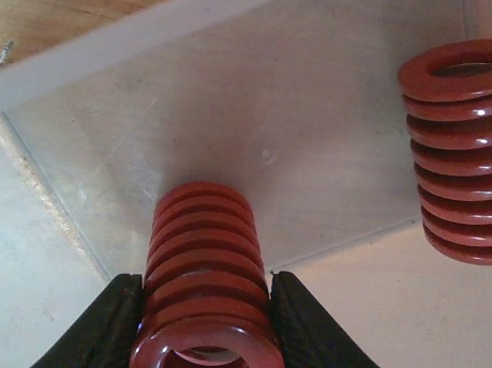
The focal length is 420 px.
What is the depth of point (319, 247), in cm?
13.8
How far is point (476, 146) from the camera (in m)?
0.090
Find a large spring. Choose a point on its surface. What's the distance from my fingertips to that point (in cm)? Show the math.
Where the fingertips would meet: at (208, 292), depth ≈ 9.6 cm
Large spring: at (476, 94), depth ≈ 8.5 cm
Forward = object depth - fingertip depth = 8.5 - 9.6 = -1.1 cm
Right of the fingertips ≈ 5.5 cm
Down from the fingertips ≈ -4.4 cm
Straight-line distance = sqrt(forward^2 + right^2 + down^2) = sqrt((-1.1)^2 + 5.5^2 + (-4.4)^2) = 7.1 cm
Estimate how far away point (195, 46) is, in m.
0.106
